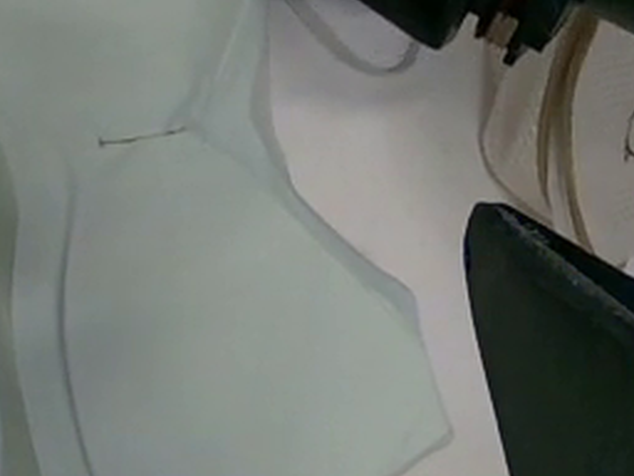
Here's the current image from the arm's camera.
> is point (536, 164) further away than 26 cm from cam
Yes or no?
Yes.
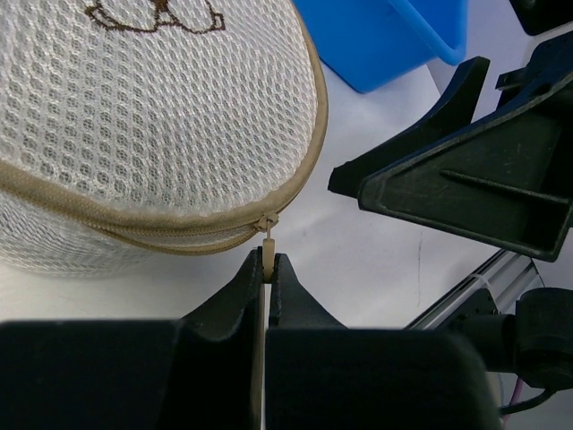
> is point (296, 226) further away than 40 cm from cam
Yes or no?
No.
